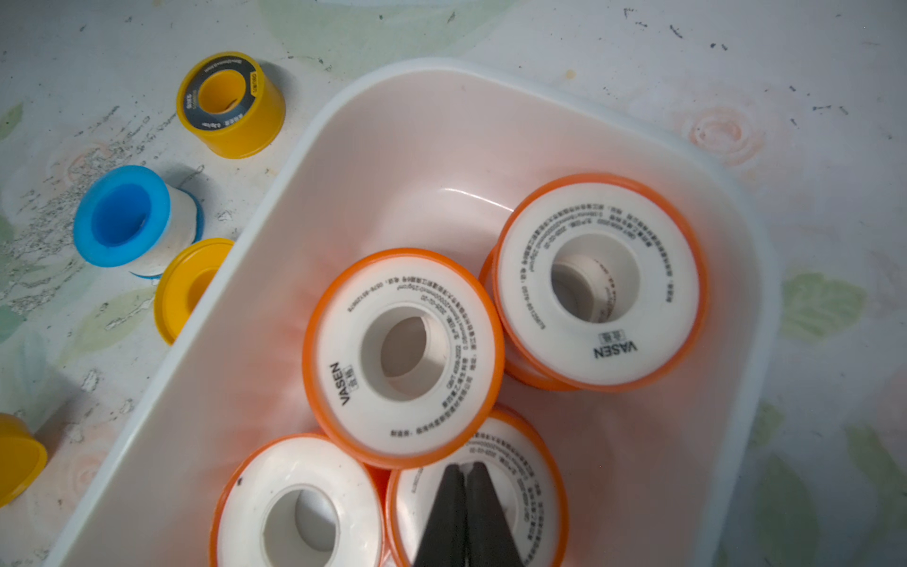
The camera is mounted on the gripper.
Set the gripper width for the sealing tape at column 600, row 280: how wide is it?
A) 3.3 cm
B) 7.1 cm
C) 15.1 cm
B)
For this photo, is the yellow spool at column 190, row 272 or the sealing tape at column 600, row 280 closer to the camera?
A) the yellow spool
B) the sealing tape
B)
